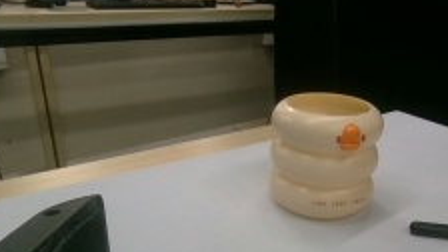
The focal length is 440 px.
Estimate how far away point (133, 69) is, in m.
1.586
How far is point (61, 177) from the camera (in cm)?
51.3
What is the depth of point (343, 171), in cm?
38.0
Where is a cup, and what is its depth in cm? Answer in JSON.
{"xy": [327, 125], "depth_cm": 36.5}
